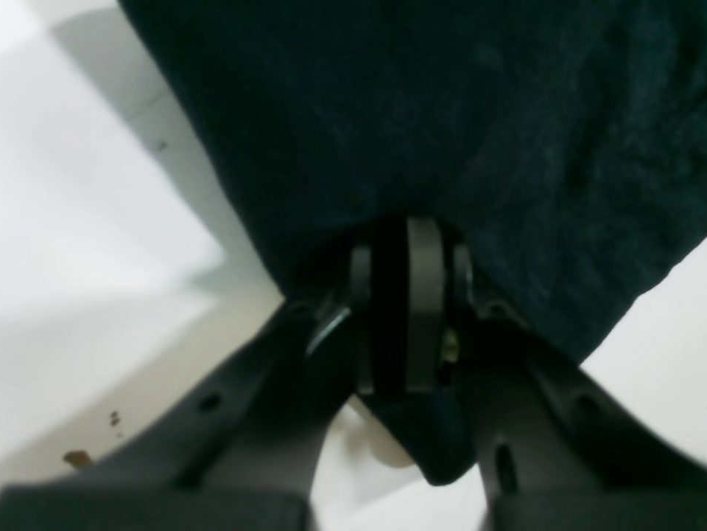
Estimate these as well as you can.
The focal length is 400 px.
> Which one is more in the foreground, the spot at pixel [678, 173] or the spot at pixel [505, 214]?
spot at pixel [505, 214]
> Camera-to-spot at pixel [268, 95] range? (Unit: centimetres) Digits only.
9.9
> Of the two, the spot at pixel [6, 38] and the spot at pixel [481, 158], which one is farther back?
spot at pixel [481, 158]
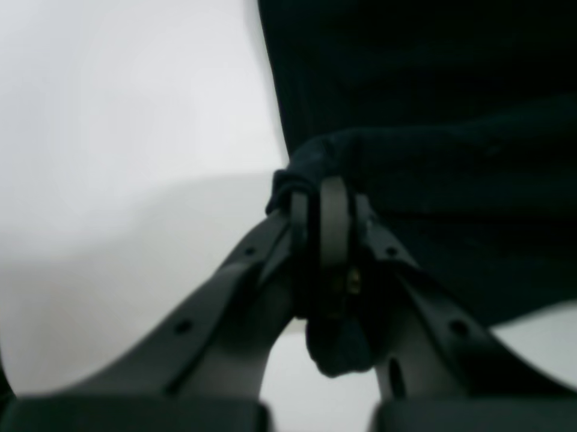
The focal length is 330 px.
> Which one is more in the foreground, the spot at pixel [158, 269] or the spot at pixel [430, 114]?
spot at pixel [430, 114]
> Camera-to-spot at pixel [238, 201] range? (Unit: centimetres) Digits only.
21.7
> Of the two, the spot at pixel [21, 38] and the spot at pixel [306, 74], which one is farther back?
spot at pixel [21, 38]
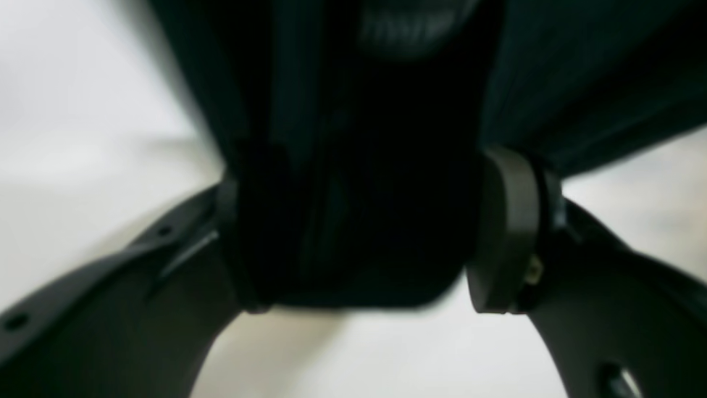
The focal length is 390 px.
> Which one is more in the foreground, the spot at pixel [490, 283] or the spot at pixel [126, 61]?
spot at pixel [490, 283]
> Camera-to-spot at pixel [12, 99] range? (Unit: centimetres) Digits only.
12.6
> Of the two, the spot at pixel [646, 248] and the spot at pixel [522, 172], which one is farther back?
spot at pixel [646, 248]
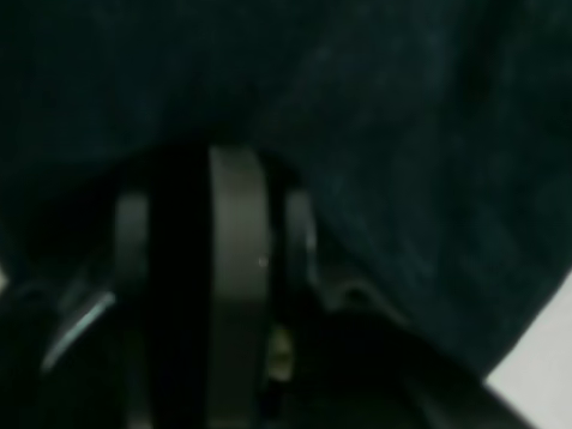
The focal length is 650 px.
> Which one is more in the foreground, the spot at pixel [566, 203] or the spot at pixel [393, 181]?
spot at pixel [393, 181]
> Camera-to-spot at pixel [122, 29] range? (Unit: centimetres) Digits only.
10.5
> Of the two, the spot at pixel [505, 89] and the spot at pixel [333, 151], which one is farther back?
spot at pixel [505, 89]
